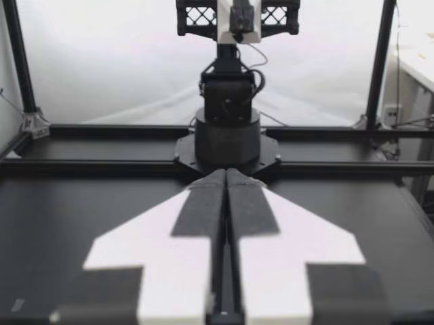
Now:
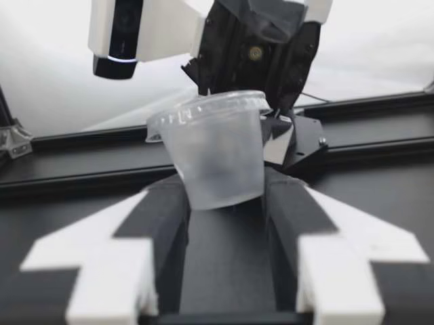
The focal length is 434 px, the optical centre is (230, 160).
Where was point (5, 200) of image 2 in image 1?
[40, 172]
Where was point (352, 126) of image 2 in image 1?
[299, 147]
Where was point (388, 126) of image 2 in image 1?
[324, 151]
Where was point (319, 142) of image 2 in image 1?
[275, 157]
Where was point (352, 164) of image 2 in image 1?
[296, 175]
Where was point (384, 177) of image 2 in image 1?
[315, 186]
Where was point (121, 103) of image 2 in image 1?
[121, 103]
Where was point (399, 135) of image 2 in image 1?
[330, 158]
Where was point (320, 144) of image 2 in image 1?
[276, 159]
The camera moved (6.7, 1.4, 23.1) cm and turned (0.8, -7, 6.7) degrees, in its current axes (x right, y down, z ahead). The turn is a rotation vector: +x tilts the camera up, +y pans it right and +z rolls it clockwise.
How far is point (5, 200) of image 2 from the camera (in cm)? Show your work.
Same point in image 1: (40, 172)
Lens distortion: small
Corrected for the turn = (40, 172) rotated by (-0.8, 7, -6.7) degrees = (103, 196)
Parallax in x = 103 - 5 = 98 px
Pixels from centre = 103 - 230 = -127 px
Depth = (focal length · move right - pixels from centre · move ahead) / parallax = (434 · 6.7 - (-127) · 23.1) / 98 = (2907.8 - (-2933.7)) / 98 = 5841.5 / 98 = 59.6 cm
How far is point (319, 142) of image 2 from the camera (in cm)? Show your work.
Same point in image 1: (275, 157)
Lens distortion: small
Corrected for the turn = (275, 157) rotated by (-0.8, 7, -6.7) degrees = (329, 155)
Parallax in y = 155 - 142 = 13 px
Pixels from centre = 155 - 160 = -5 px
Depth = (focal length · move down - pixels from centre · move ahead) / parallax = (434 · 1.4 - (-5) · 23.1) / 13 = (607.6 - (-115.5)) / 13 = 723.1 / 13 = 55.6 cm
